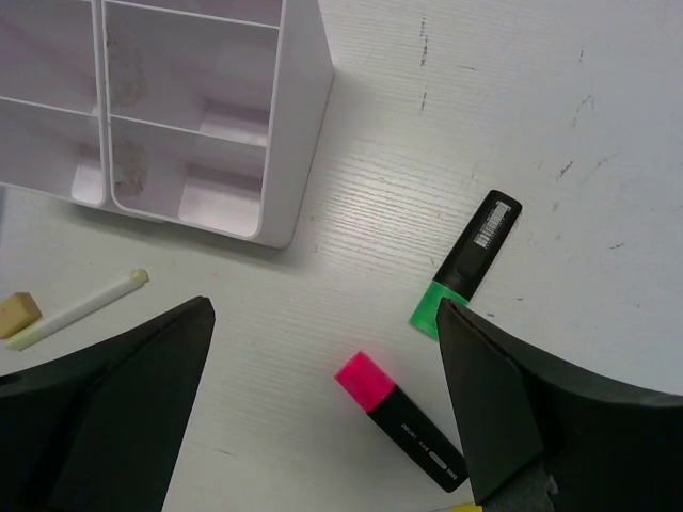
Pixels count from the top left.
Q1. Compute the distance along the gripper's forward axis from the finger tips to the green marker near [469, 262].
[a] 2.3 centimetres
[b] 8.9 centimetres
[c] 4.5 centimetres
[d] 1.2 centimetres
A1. [b]

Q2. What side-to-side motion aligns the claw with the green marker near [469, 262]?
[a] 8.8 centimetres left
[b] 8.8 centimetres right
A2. [b]

